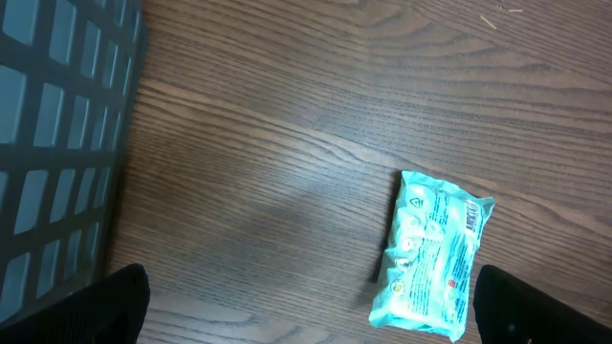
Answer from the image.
The distance between the camera and the point at <487, 51> comes out to 11 in.
The point at <26, 101> and the point at <275, 130> differ in depth, and the closer of them is the point at <26, 101>.
The estimated distance from the point at <275, 130> to the point at <487, 51> is 8 in.
The camera is separated from the point at <240, 87> by 10 in.
As the crow flies, the point at <26, 101> to the point at <217, 129> is 5 in.
The point at <425, 94> and the point at <235, 316> sit about 10 in from each other.
